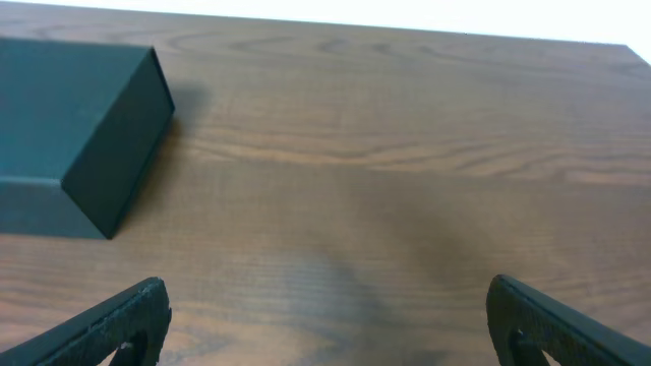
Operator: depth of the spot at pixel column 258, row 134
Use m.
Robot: Approximately 0.39 m.
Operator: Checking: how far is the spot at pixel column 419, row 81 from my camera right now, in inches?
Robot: The camera is 19 in from the spot at pixel column 419, row 81.
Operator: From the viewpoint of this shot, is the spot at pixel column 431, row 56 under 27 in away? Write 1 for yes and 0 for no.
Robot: 1
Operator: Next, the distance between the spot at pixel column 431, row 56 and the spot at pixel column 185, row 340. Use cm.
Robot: ~51 cm
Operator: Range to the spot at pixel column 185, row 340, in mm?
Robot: About 240 mm from the camera.
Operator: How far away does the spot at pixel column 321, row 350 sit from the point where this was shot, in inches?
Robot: Maybe 9 in.
